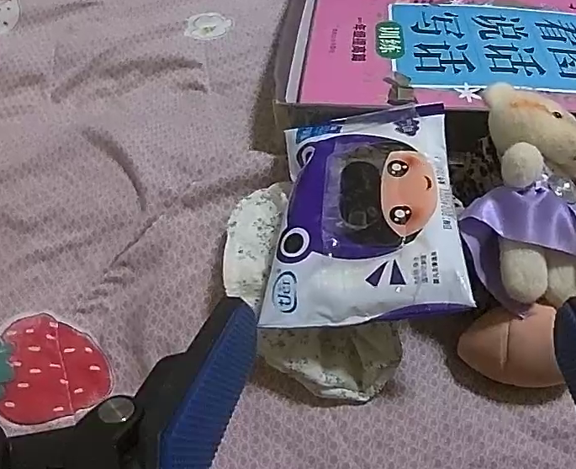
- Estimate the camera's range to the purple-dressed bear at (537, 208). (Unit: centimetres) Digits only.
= 18.0
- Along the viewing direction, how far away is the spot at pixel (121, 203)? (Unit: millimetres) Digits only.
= 269
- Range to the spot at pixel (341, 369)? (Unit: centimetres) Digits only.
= 20.0
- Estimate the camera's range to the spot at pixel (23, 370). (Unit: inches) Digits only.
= 8.5
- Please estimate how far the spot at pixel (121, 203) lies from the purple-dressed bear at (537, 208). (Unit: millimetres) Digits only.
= 205
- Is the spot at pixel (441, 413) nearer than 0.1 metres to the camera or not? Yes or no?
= no
